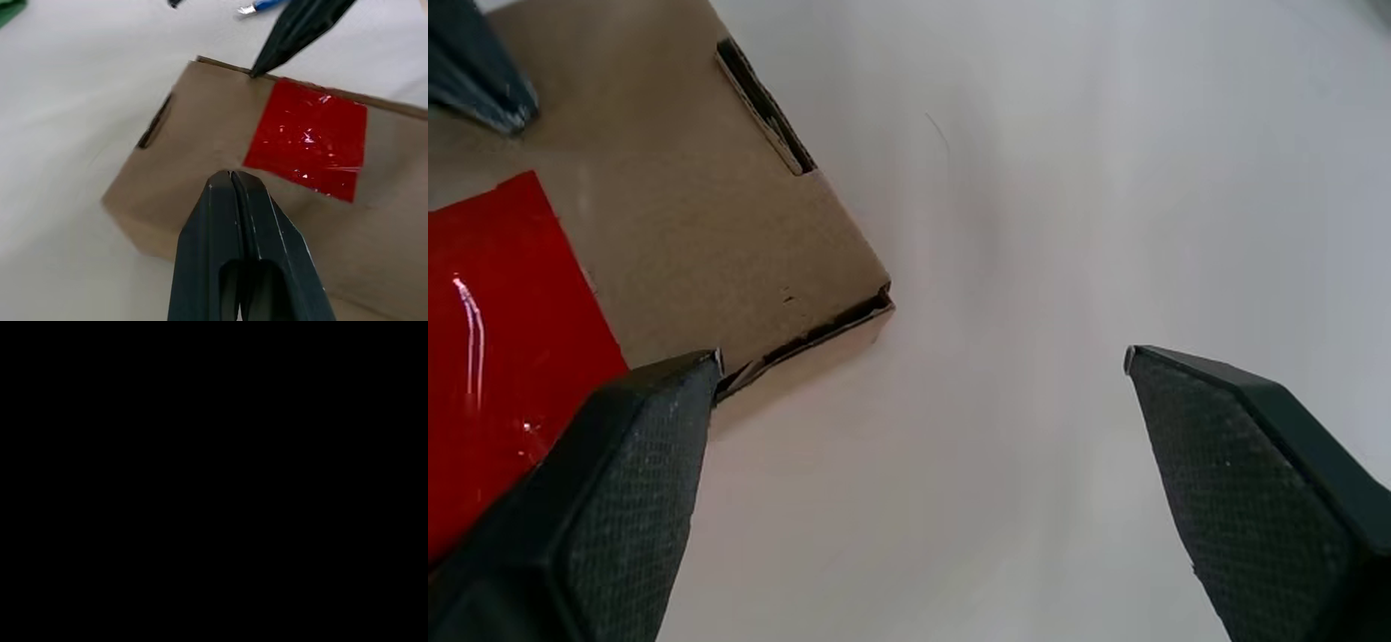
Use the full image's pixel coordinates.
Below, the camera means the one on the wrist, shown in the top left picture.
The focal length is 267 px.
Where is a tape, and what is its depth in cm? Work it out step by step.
Location: (307, 137)
Opposite edges: (260, 121), (363, 156)
Apparent size = √((363 − 260)² + (156 − 121)²) = 109 px
Actual size ≈ 4.4 cm
Distance from the camera = focal length × actual size / apparent size = 267 × 4.4 / 109 = 10.8 cm
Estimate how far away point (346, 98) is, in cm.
11.8
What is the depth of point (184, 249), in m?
0.061
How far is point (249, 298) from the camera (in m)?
0.061
